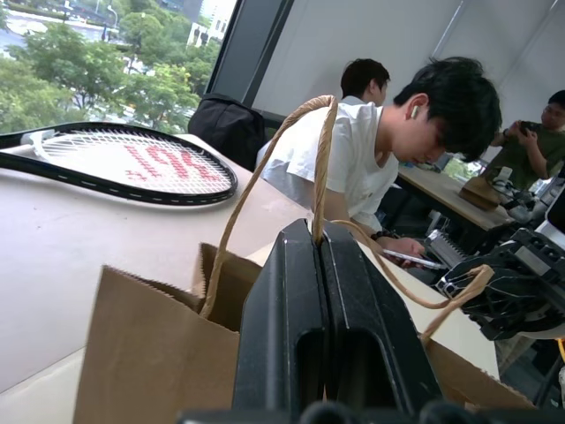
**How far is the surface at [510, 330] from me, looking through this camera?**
20.5 cm or so.

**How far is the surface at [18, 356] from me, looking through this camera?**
23.5 cm or so.

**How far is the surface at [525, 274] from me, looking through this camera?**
19.8 cm or so.

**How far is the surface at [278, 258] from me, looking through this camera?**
7.4 cm or so.

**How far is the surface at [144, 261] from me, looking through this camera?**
37.4 cm or so.

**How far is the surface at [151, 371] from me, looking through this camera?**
14.4 cm or so.

